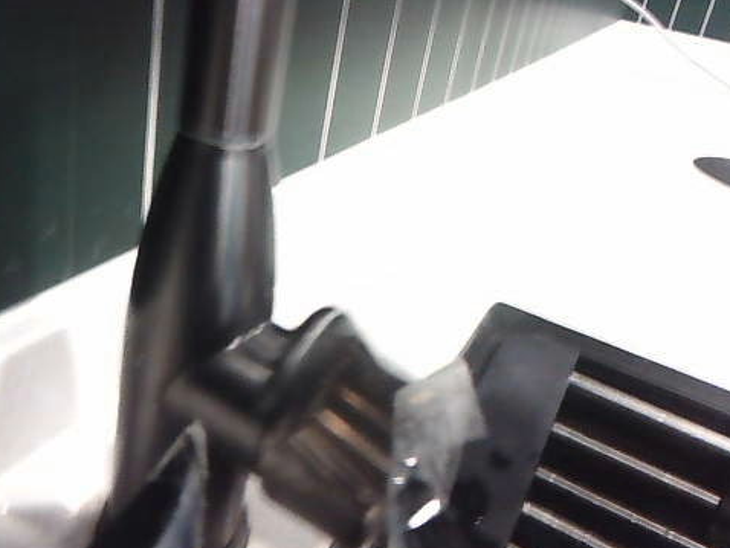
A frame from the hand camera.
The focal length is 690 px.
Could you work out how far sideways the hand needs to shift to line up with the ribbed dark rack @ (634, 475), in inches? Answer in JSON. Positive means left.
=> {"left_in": -5.9}
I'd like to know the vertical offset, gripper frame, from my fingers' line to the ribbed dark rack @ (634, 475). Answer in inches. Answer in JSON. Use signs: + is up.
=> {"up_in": -8.8}
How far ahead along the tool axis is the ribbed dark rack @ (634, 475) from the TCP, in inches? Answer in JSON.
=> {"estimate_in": 7.2}
